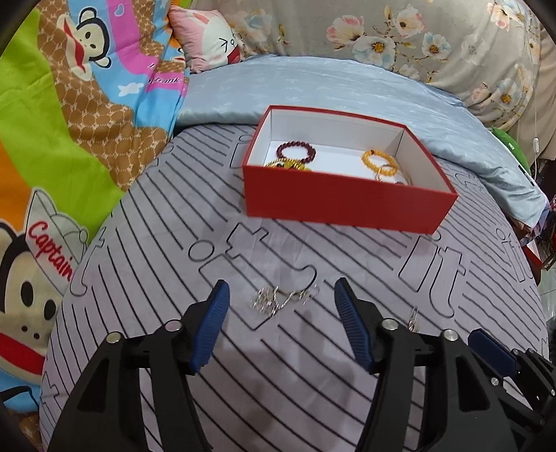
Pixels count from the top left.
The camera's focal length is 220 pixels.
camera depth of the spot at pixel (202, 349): 7 centimeters.
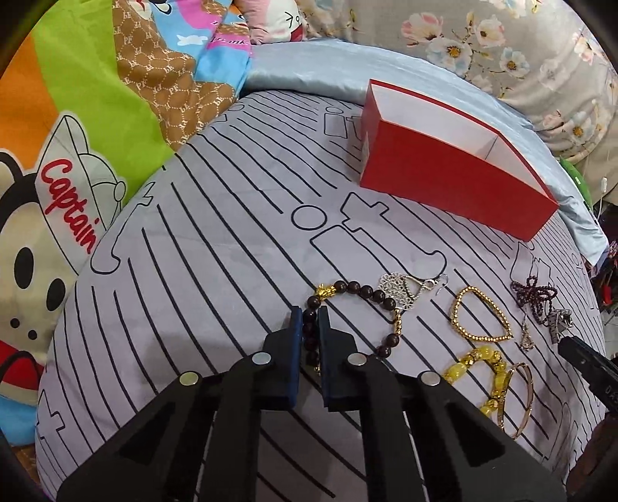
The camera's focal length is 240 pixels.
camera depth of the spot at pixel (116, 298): 12 centimeters.
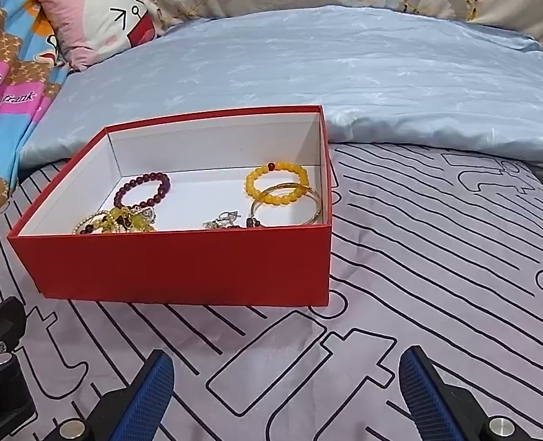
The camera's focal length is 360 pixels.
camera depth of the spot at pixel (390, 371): 19 centimeters.
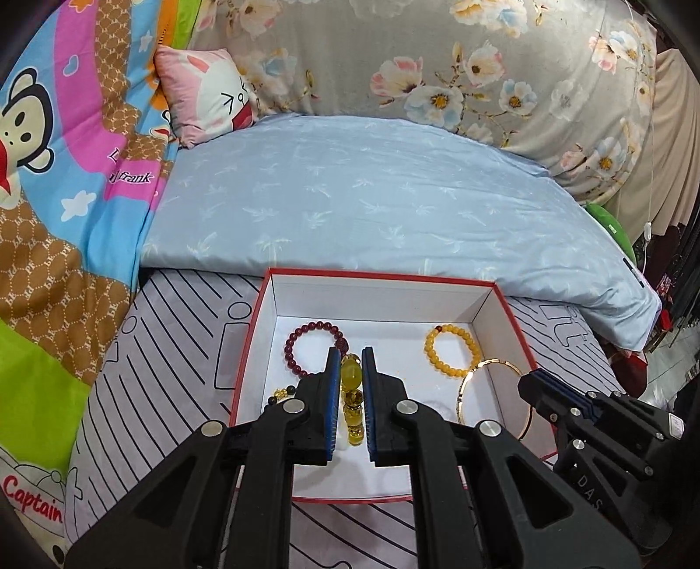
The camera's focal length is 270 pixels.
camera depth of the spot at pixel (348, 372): 13 centimeters.
